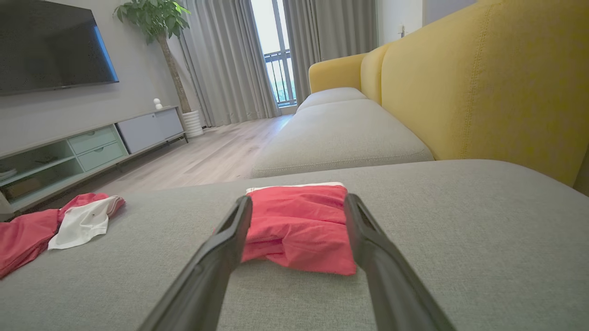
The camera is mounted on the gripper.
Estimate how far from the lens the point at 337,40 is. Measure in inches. ~127.6 inches
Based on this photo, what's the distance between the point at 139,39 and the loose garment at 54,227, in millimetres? ~3453 millimetres
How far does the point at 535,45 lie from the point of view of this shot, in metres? ~0.418 metres
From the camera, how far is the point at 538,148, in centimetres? ~49.5 centimetres
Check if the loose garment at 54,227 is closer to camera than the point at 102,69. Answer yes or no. yes
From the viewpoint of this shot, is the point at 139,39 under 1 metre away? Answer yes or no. no
